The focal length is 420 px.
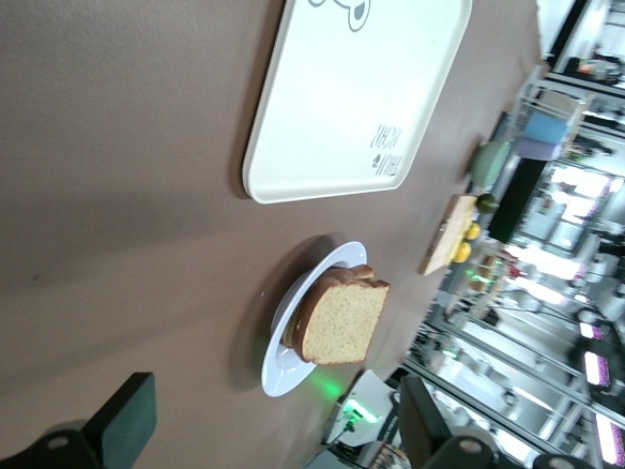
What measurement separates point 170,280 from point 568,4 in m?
1.486

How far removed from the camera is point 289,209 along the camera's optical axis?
40.8 centimetres

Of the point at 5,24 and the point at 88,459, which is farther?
the point at 5,24

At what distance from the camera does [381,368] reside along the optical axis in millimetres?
1325

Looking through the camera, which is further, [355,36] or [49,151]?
[355,36]

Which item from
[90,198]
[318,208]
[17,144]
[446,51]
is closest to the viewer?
[17,144]

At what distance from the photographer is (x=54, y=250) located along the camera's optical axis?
8.60 inches

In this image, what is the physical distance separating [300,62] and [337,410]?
0.880m

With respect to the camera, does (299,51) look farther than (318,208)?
No

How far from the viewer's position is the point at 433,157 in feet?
2.486

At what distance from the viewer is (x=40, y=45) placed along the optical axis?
0.572 ft

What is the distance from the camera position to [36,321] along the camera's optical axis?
22.8cm

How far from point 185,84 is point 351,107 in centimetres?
21.3

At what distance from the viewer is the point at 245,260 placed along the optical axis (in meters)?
0.382

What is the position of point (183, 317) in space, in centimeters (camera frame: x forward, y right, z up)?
(33.9, -10.6, -6.8)

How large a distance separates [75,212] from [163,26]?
4.31 inches

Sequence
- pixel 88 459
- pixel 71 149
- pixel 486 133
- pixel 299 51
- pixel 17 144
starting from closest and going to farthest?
1. pixel 88 459
2. pixel 17 144
3. pixel 71 149
4. pixel 299 51
5. pixel 486 133

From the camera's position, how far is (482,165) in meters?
1.069

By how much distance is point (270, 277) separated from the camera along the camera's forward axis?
0.434m

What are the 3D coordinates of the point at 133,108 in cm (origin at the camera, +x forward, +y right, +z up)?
(22.3, -9.7, 6.8)

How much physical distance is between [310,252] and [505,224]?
1828 mm

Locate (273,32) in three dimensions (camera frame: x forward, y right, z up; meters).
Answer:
(0.287, -0.027, 0.140)

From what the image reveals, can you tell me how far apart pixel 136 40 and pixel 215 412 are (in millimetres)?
395
